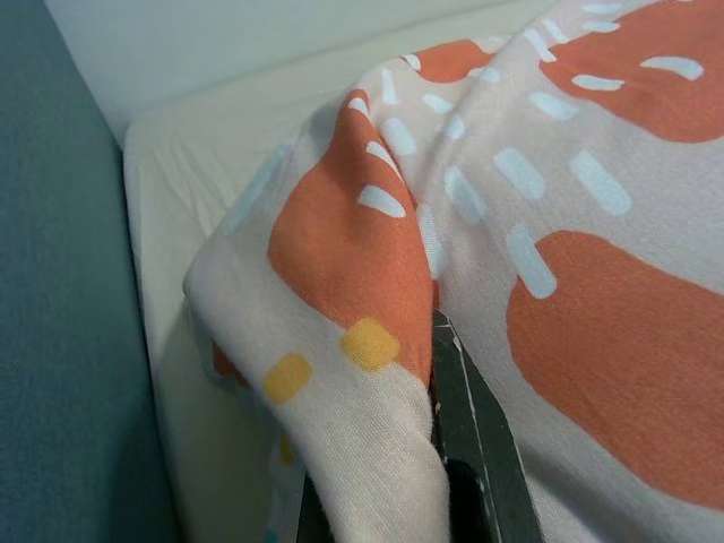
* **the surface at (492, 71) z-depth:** 5in.
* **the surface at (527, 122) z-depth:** 5in.
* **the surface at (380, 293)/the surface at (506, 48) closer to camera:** The surface at (380, 293).
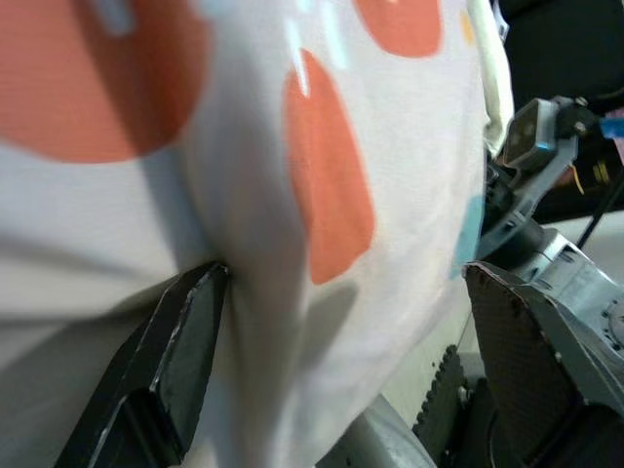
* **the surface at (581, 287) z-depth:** 9in.
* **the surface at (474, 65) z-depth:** 6in.
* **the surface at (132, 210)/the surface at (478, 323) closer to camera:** The surface at (132, 210).
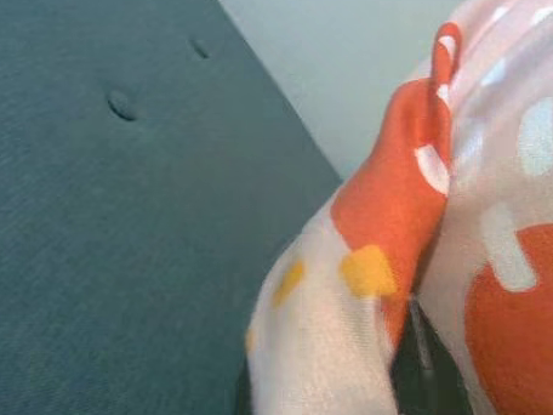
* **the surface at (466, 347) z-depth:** 3in.
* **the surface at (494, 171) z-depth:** 4in.
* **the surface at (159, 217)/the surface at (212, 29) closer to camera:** The surface at (159, 217).
